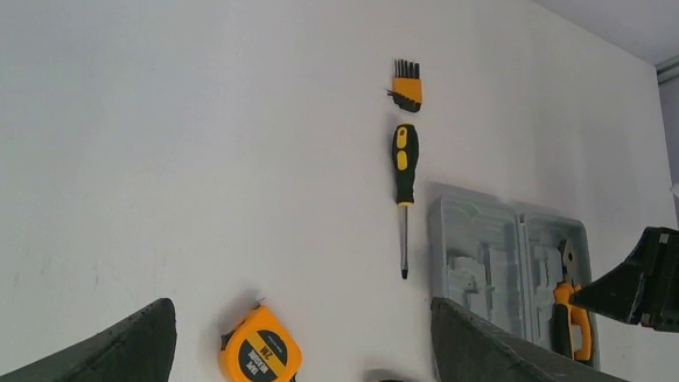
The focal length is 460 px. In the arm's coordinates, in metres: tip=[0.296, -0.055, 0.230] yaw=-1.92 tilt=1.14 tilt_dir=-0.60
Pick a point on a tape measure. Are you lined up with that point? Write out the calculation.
Tape measure: pixel (260, 354)
Where the gripper would land, going straight down: (172, 331)
Gap right in the image ≈ 0.064 m
Gap up in the image ≈ -0.017 m
Image right, in the arm's axes = (cos(yaw), sin(yaw)) = (cos(-1.92), sin(-1.92)) = (-0.342, -0.940)
Image up, in the arm's axes = (-sin(yaw), cos(yaw)) = (0.940, -0.342)
Move = gap right × image right + gap up × image up = 0.064 × (-0.342, -0.940) + (-0.017) × (0.940, -0.342) = (-0.038, -0.054) m
Goal = tip + move = (0.296, -0.055) + (-0.038, -0.054) = (0.258, -0.109) m
Distance to move = √((-0.038)² + (-0.054)²) = 0.066 m
Lined up (within 0.02 m)? 0.066 ≥ 0.02, so no
